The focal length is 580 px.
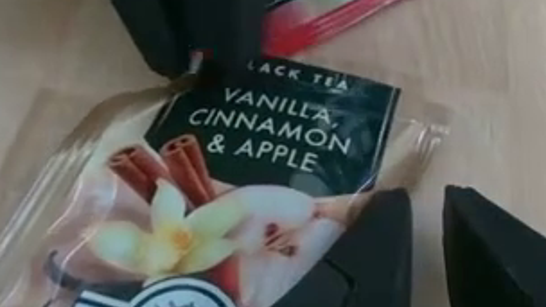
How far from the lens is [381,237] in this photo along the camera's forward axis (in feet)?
0.272

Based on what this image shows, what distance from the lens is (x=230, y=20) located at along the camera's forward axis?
0.113 m

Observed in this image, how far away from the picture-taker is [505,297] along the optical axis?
0.070 m

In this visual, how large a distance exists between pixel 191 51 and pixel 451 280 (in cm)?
6.5

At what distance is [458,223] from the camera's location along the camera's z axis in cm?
9.0

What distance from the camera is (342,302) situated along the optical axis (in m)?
0.066

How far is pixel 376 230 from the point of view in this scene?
0.282 ft

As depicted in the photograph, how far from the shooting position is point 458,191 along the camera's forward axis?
0.100m

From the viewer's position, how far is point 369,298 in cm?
6.6

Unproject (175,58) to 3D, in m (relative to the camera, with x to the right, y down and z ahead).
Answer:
(-0.019, -0.019, 0.118)

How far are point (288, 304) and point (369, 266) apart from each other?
1.3cm

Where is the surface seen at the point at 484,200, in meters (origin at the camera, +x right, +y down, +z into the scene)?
(0.035, 0.008, 0.094)

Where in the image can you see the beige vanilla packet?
(209, 194)
